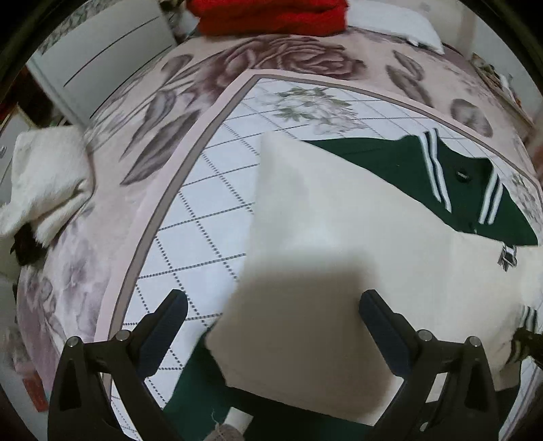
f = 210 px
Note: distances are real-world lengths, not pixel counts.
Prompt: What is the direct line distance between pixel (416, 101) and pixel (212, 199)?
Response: 484 millimetres.

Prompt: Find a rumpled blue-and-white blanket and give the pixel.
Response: I don't see a rumpled blue-and-white blanket.

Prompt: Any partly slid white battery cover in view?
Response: No.

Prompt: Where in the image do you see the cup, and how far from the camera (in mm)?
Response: I can't see the cup here.

